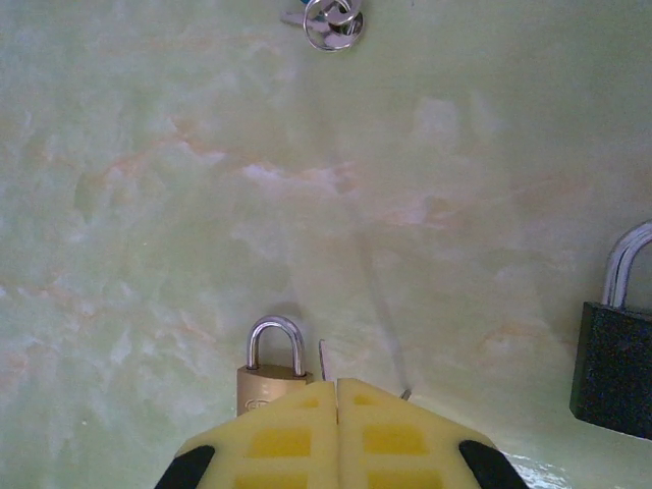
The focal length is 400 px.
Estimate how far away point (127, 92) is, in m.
0.16
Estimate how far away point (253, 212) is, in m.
0.14
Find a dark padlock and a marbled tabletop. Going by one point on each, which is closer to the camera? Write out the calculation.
Dark padlock: pixel (616, 367), depth ≈ 9.1 cm
Marbled tabletop: pixel (152, 205), depth ≈ 15.2 cm
Depths: 9.1 < 15.2
Closer: dark padlock
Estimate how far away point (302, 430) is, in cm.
6.8
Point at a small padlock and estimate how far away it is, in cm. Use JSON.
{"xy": [259, 382], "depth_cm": 12.5}
